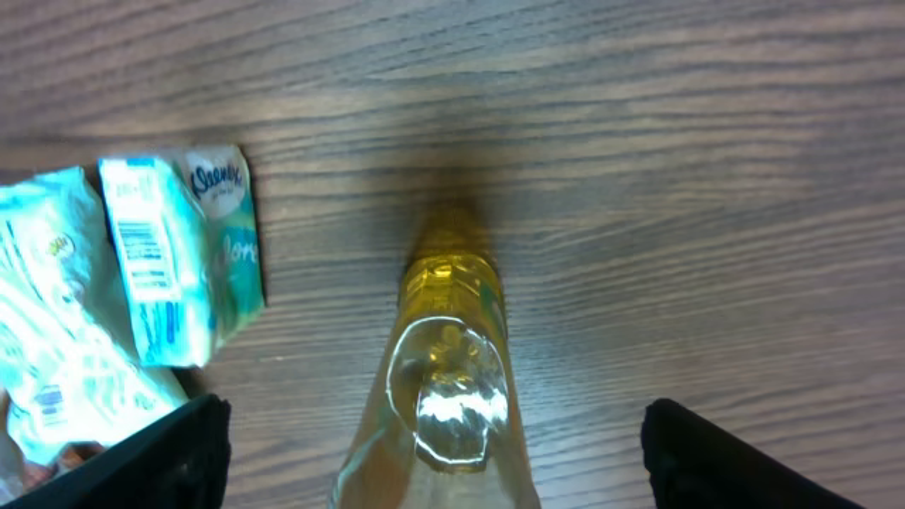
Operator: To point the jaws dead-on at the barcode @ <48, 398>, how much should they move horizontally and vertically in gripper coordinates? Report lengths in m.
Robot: Left by 0.177 metres and down by 0.071 metres.
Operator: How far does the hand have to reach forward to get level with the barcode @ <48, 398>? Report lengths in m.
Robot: About 0.083 metres.
